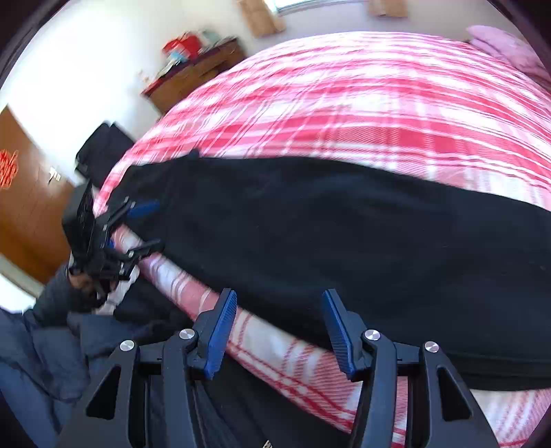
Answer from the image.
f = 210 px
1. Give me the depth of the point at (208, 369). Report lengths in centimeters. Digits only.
6.3
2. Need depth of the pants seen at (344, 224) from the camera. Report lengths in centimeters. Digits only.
15.3
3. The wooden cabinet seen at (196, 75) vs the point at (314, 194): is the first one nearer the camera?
no
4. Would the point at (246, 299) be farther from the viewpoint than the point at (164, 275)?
no
